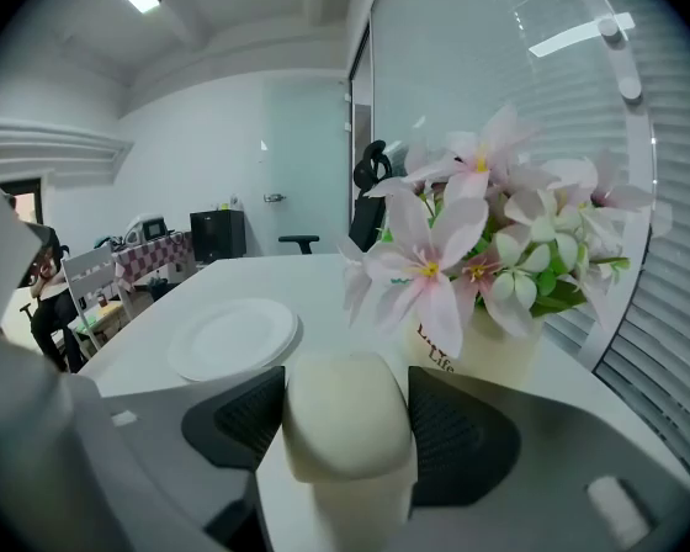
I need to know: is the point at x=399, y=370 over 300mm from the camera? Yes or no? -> No.
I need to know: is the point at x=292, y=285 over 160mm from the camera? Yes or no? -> Yes.
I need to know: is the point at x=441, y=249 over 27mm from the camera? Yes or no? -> Yes.
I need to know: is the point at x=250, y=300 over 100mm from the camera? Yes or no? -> Yes.
